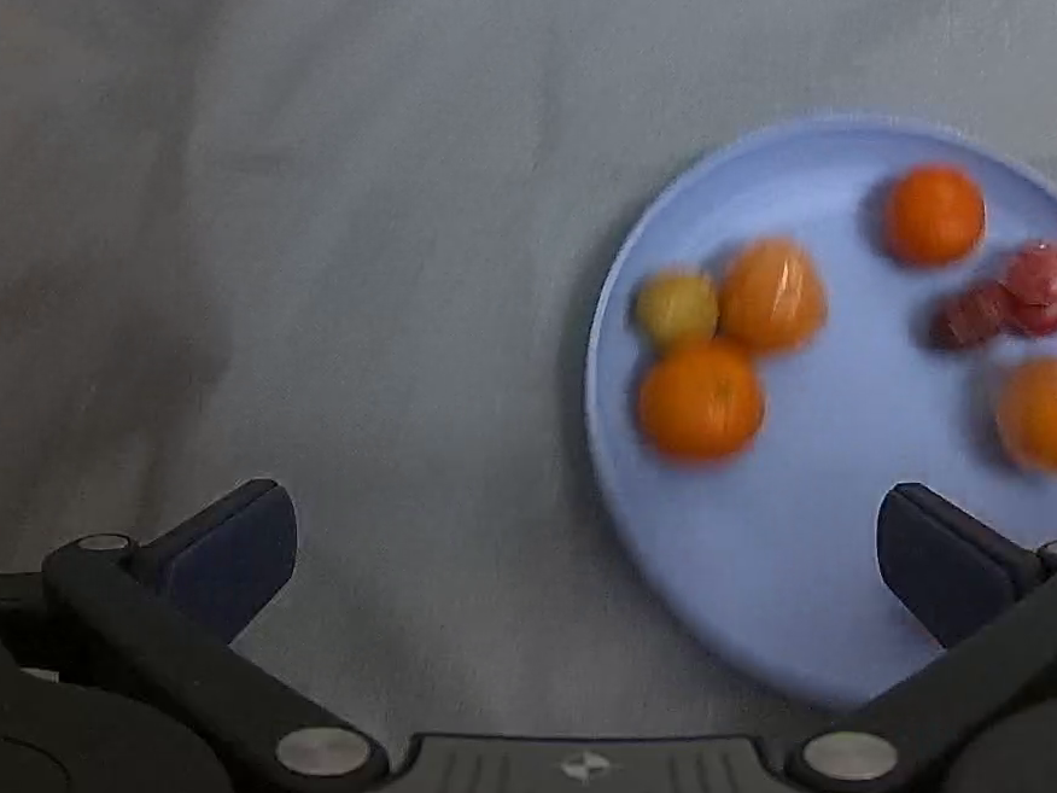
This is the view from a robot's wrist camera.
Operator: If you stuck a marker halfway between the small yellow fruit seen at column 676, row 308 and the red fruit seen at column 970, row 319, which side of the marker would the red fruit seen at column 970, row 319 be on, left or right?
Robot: right
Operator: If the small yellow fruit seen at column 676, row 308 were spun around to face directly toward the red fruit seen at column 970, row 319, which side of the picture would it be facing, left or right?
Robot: right
